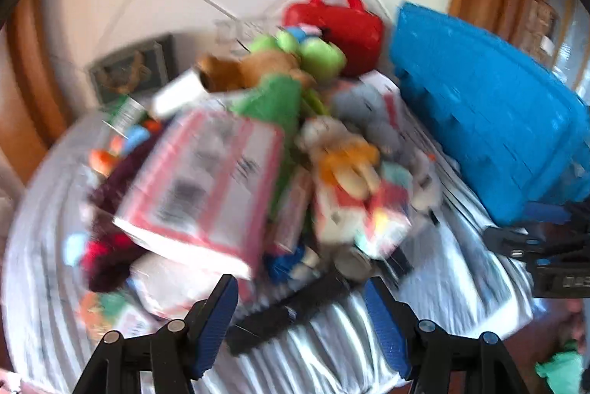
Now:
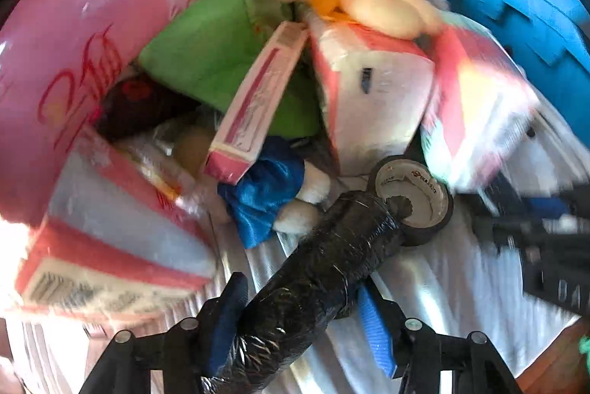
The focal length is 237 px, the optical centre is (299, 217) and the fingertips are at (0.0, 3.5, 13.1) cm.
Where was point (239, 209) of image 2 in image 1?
[275, 267]
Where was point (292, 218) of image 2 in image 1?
[298, 271]
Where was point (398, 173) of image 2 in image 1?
[348, 253]
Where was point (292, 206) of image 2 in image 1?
[298, 265]
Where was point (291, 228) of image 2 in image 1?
[297, 276]
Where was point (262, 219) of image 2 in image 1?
[285, 271]
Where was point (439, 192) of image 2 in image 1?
[366, 261]
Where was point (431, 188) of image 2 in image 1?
[363, 260]
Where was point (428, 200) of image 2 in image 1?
[362, 265]
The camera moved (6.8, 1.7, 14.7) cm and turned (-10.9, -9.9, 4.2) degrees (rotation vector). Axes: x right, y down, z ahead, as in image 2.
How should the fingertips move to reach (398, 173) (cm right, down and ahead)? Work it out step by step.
Match in image 1: (348, 253)
Lens distortion: too large to triangulate
Depth ≈ 12.6 cm
Right of the camera ≈ 5.7 cm
Down from the camera ≈ -2.5 cm
From the fingertips = (right, down, depth) − fingertips = (5.7, -2.5, 12.6) − (0.0, 3.5, 13.1) = (5.7, -6.0, -0.5) cm
Between the fingers? no
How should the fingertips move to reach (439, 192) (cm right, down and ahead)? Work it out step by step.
Match in image 1: (366, 261)
Lens distortion: too large to triangulate
Depth ≈ 11.6 cm
Right of the camera ≈ 7.8 cm
Down from the camera ≈ -1.4 cm
From the fingertips = (right, down, depth) − fingertips = (7.8, -1.4, 11.6) − (0.0, 3.5, 13.1) = (7.8, -4.9, -1.5) cm
Between the fingers? no
